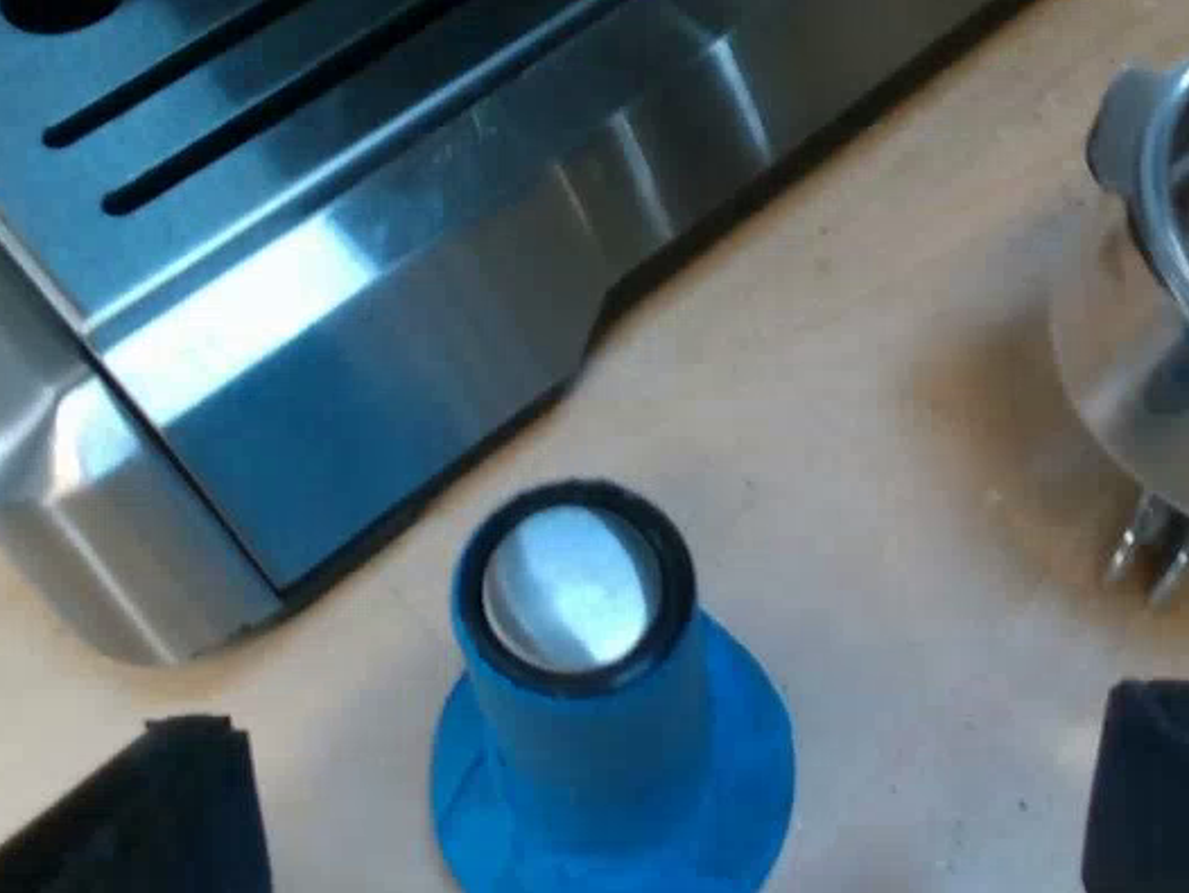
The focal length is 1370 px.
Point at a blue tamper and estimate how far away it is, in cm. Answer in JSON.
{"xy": [611, 792], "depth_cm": 15.4}
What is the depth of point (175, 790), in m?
0.101
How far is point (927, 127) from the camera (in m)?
0.253
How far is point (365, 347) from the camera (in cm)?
18.1
